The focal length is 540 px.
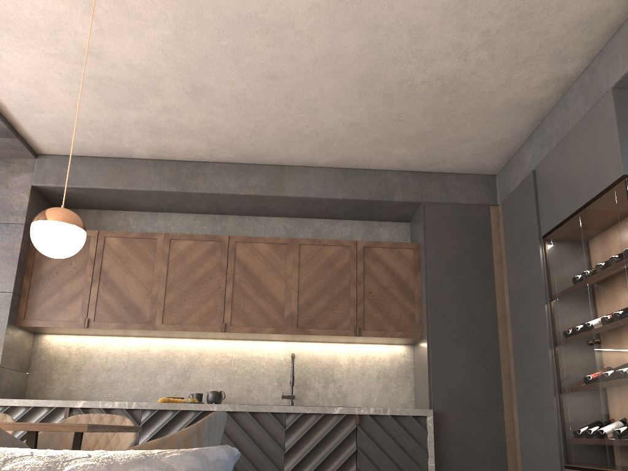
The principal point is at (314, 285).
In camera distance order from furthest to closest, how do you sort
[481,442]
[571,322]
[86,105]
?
[481,442] → [86,105] → [571,322]

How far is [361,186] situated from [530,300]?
1.73 meters

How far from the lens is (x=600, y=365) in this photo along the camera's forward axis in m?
3.22

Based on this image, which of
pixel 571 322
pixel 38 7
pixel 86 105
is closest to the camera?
pixel 38 7

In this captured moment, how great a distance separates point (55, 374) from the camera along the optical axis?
472 centimetres

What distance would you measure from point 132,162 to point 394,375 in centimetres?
299

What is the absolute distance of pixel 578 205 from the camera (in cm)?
351

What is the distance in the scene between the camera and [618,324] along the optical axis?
306 cm

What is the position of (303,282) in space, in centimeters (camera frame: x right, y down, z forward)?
(-9, -2, 470)

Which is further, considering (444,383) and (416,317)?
(416,317)

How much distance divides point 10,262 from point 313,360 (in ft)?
8.76

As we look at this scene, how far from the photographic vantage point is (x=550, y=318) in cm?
384

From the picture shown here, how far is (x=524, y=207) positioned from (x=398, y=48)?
1.70 meters

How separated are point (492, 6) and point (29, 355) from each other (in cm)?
443

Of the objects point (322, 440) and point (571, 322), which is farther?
point (322, 440)

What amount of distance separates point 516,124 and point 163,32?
2617 millimetres

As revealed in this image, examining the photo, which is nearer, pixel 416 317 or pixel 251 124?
pixel 251 124

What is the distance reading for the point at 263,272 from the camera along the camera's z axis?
185 inches

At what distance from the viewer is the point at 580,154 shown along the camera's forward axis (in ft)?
11.5

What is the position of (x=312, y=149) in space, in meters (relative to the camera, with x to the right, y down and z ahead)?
(-0.01, -1.14, 4.55)

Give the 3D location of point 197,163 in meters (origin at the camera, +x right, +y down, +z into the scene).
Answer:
(-1.03, -1.08, 4.79)

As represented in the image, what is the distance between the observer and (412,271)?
15.7ft

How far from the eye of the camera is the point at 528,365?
13.5 ft
